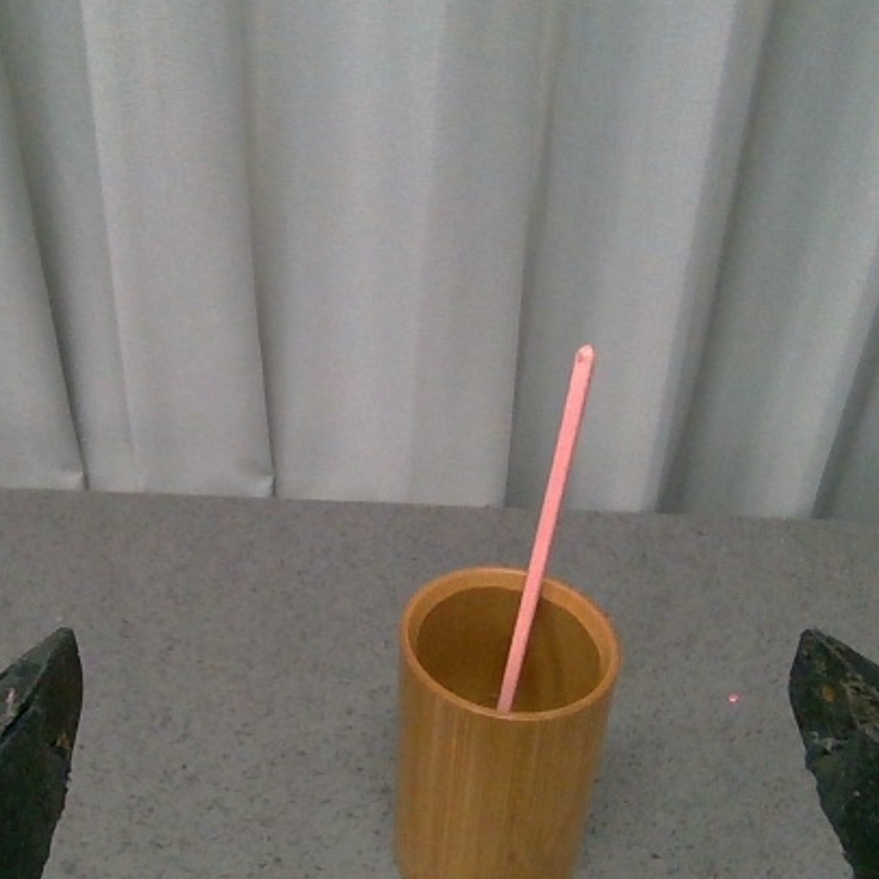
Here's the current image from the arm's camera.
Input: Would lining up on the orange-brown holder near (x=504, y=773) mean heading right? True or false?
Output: True
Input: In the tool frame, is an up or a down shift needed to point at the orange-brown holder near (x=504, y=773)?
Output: Down
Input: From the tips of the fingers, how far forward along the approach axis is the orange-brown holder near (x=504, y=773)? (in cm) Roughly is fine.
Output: 14 centimetres
